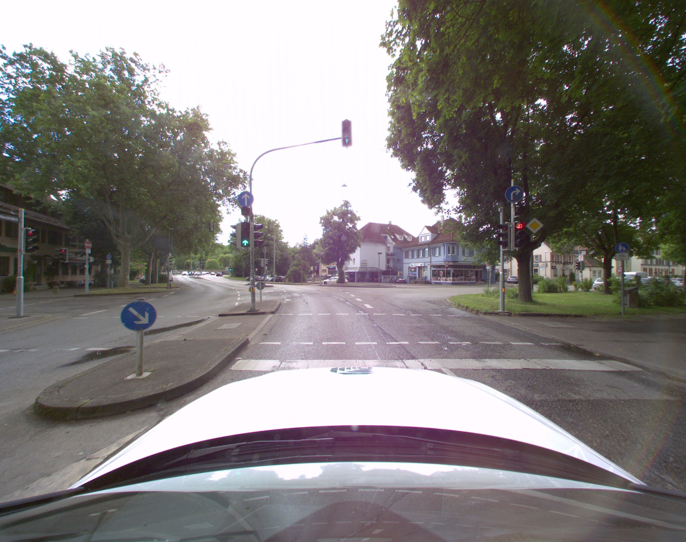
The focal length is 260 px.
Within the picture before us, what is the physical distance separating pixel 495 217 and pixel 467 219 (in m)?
5.10

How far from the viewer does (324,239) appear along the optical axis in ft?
115

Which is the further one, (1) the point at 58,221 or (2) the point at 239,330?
(1) the point at 58,221

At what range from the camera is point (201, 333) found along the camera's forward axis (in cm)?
663

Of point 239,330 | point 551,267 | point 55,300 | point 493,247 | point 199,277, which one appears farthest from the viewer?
point 199,277

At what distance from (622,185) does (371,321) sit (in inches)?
357

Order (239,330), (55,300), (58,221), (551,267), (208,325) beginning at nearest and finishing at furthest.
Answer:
(239,330) → (208,325) → (55,300) → (58,221) → (551,267)

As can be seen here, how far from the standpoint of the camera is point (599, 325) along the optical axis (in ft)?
25.7

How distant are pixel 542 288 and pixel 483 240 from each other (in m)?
17.4

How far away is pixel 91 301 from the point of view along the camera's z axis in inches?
646

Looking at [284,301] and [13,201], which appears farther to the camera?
[13,201]

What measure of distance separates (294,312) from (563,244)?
23784mm

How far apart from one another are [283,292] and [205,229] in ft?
64.3

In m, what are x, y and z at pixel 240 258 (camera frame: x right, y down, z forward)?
(-30.02, -3.16, 71.90)

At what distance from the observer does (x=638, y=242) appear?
84.0 feet

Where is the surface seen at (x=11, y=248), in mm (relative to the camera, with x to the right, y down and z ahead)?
(-27904, -1719, 21297)

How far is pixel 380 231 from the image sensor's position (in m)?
61.6

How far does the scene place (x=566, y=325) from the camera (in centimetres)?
775

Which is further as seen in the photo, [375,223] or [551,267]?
[375,223]

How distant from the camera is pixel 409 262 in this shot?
52.0 meters

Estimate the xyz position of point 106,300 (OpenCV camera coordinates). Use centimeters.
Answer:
(-1592, 200, 1696)

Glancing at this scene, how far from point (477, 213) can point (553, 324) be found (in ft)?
31.7

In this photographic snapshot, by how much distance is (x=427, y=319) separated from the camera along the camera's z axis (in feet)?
28.1
